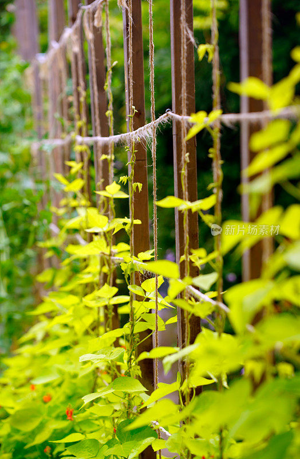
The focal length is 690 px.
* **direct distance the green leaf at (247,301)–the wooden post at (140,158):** 76 centimeters.
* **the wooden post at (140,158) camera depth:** 172 centimeters.
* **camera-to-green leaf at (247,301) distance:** 104 centimeters.
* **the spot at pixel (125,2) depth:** 167 centimeters.
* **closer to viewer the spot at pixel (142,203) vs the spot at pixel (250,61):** The spot at pixel (250,61).
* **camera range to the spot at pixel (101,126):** 204 centimeters.
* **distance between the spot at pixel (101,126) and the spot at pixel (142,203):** 40 centimeters.
